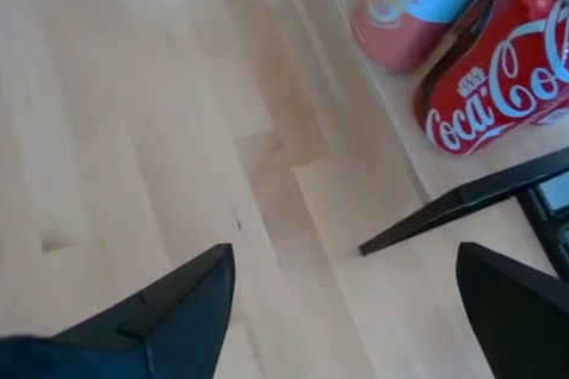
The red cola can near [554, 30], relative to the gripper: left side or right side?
right
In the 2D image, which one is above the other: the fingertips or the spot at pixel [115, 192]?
the spot at pixel [115, 192]
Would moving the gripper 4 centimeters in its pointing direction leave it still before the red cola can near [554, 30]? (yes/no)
yes
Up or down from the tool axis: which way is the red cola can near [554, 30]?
up
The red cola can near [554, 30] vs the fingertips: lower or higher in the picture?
higher
